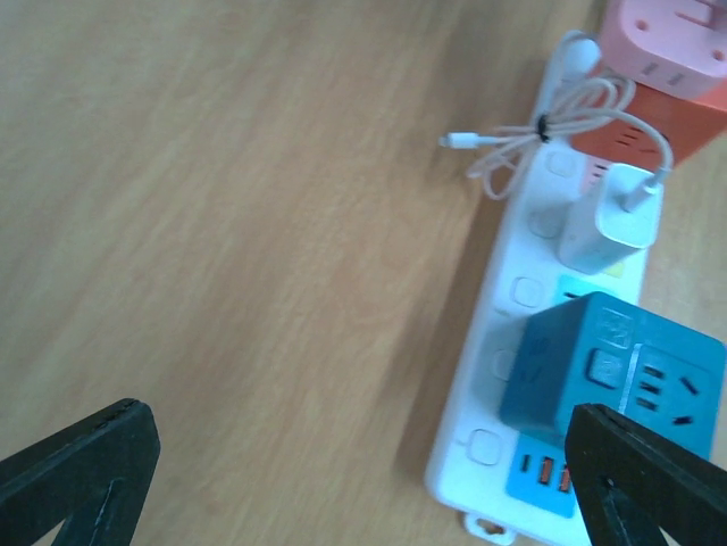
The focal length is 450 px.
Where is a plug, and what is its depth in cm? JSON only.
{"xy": [604, 232], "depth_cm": 20.5}
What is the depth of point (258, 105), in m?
0.306
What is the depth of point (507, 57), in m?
0.321
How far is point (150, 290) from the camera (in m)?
0.268
